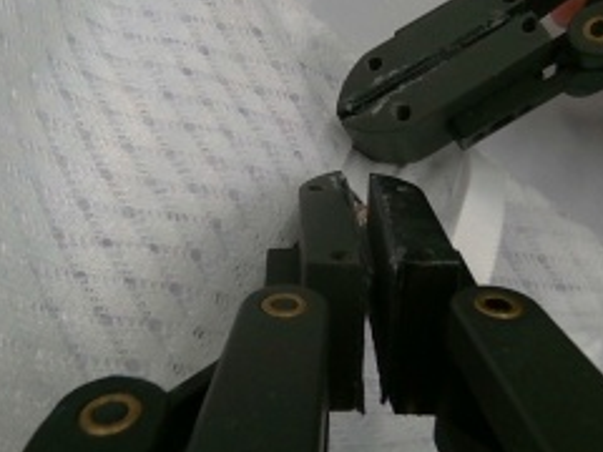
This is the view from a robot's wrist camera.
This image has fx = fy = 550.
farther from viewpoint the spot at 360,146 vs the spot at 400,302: the spot at 360,146
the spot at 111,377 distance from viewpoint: 6.1cm
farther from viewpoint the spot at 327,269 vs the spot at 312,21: the spot at 312,21
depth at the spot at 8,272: 8.7cm
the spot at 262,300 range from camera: 7.1cm
